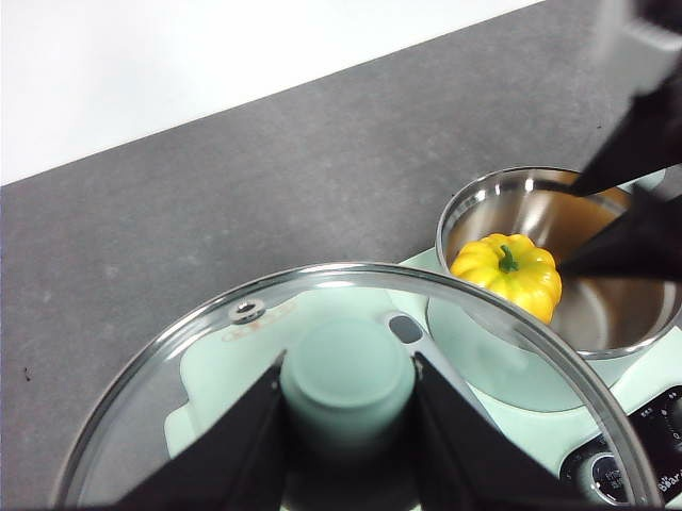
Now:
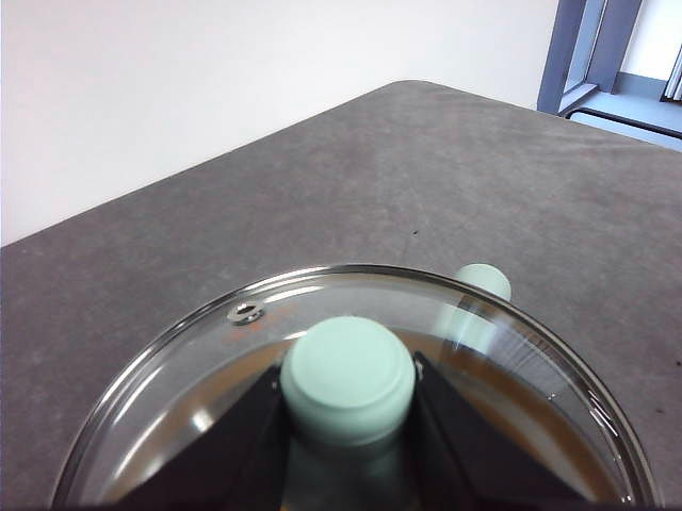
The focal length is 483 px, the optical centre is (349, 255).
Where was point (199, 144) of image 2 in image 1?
[431, 23]
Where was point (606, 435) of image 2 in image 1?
moved
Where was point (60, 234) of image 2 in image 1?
[329, 83]
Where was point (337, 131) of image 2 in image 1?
[547, 24]
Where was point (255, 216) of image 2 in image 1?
[469, 92]
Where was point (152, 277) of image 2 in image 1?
[394, 125]
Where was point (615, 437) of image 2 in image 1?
moved
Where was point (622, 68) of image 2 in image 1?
out of view
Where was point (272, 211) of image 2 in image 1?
[482, 90]
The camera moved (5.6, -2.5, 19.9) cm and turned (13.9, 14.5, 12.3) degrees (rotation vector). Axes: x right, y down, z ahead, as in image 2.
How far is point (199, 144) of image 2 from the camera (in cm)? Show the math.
Same point in image 1: (431, 23)
Lens distortion: small
Corrected for the turn = (431, 23) rotated by (-13.9, -14.5, -12.3) degrees = (271, 156)
Shift in x = 271 − 199 = 72 px
Pixels from centre = 271 − 349 = -78 px
Depth = (focal length × move right − pixels from centre × move ahead) ÷ shift = (483 × 5.6 − (-78) × 19.9) ÷ 72 = (2704.8 − (-1552.2)) ÷ 72 = 4257 ÷ 72 = 59.1 cm
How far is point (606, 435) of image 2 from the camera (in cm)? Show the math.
Same point in image 1: it moved, so can't triangulate
Estimated depth ≈ 14.2 cm
